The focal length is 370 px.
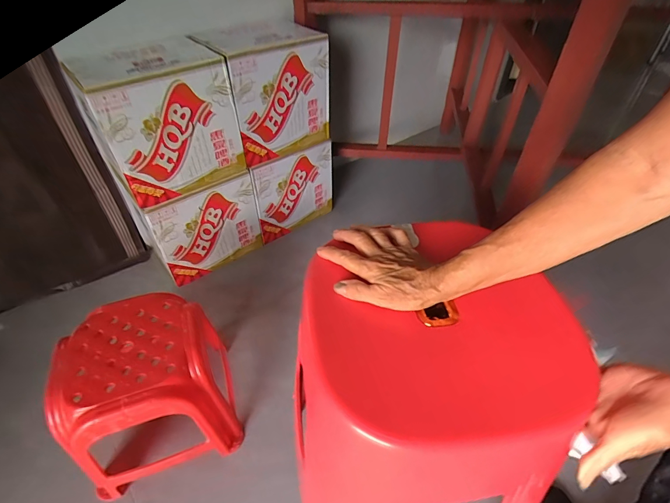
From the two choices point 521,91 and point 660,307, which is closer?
point 521,91

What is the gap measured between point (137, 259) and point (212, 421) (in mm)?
692

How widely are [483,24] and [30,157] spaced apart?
1445 mm

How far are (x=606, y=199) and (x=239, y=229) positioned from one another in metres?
0.958

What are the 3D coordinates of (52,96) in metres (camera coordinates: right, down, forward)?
(-0.635, -0.348, 0.825)

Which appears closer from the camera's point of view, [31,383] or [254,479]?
[254,479]

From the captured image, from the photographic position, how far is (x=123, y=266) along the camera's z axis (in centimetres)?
119.1

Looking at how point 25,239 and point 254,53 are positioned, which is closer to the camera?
point 254,53

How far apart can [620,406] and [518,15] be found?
58.50 inches

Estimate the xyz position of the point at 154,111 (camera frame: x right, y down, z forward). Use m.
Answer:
(-0.385, -0.299, 0.785)

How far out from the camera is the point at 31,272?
42.70 inches

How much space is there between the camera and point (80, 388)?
61.5cm

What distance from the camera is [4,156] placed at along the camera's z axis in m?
0.853

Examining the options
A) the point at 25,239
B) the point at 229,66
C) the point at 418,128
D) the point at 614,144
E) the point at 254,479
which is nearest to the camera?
the point at 614,144

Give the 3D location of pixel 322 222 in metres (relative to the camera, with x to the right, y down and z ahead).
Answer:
(-0.047, -0.105, 1.339)

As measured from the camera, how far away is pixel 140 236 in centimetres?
113.1

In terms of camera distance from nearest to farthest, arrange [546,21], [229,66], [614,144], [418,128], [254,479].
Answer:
1. [614,144]
2. [254,479]
3. [229,66]
4. [546,21]
5. [418,128]

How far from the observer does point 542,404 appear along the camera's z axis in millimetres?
313

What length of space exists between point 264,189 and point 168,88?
389 mm

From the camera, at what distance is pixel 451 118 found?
183.9 centimetres

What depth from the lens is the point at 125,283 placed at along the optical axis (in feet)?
3.547

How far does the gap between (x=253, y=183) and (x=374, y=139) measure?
2.150 ft

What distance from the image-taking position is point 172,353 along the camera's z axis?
0.653m
